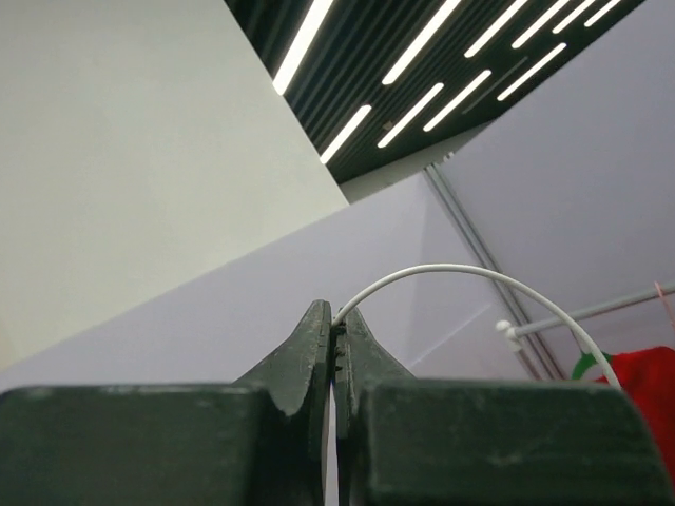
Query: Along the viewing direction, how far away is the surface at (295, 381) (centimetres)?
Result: 8.2 centimetres
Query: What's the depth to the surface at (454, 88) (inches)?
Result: 142.9 inches
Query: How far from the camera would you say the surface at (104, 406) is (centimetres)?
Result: 3.4 centimetres
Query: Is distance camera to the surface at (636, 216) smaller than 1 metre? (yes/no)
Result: yes
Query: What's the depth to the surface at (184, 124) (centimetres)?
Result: 96.9 centimetres
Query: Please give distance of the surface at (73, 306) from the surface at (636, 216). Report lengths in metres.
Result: 0.995 metres
